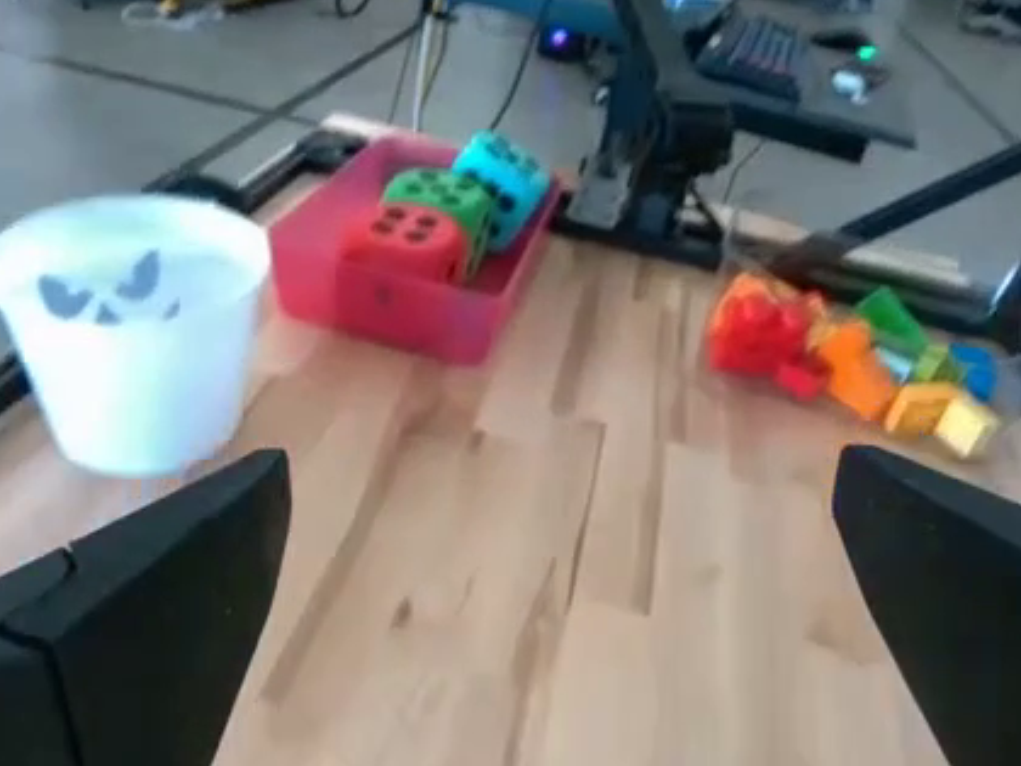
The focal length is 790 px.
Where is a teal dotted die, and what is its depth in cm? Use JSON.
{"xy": [494, 161], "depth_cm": 69.0}
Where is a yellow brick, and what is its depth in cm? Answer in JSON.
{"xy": [968, 421], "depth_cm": 58.5}
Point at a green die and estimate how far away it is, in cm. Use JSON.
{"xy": [433, 188], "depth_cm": 65.2}
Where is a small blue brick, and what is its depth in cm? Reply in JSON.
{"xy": [973, 358], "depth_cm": 64.5}
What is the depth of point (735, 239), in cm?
78.7
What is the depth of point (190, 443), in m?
0.453
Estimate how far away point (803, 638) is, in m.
0.434
